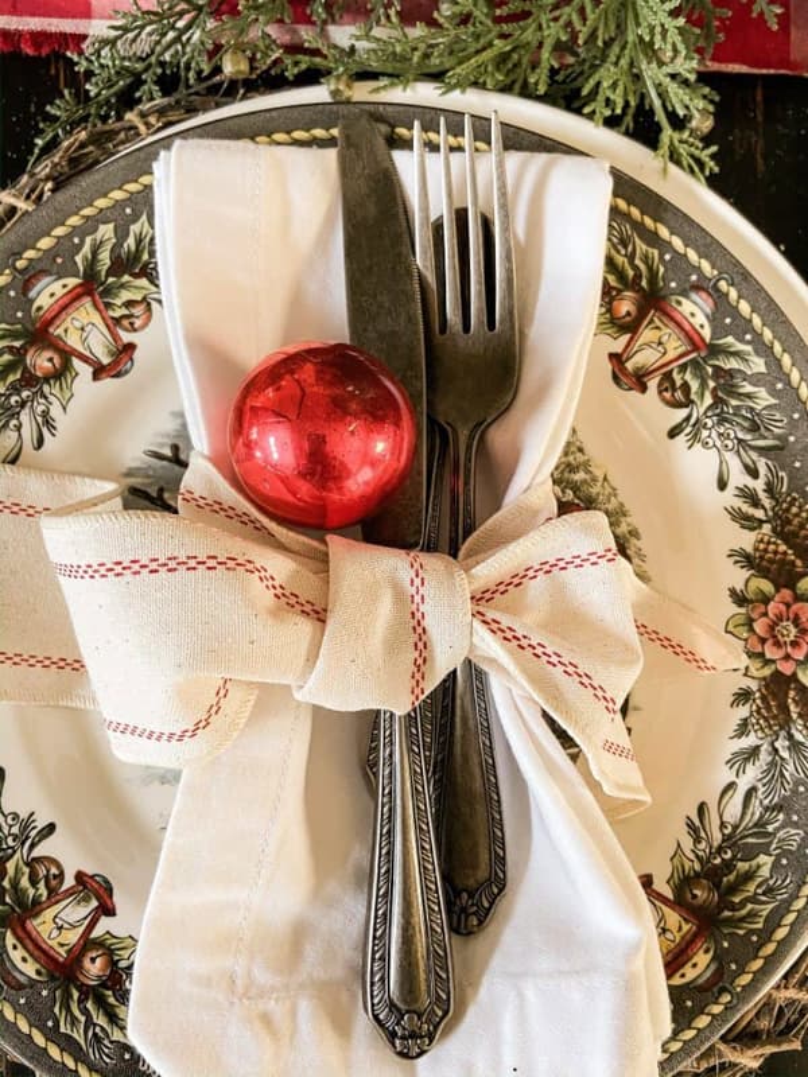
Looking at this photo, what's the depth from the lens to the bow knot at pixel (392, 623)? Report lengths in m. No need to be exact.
0.36
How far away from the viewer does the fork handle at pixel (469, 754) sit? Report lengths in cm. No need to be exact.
39
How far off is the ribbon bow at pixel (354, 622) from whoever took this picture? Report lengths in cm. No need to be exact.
36
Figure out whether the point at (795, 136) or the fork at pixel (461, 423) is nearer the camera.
fork at pixel (461, 423)
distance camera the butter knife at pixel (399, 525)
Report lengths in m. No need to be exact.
0.39
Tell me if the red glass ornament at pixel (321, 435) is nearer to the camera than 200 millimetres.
nope
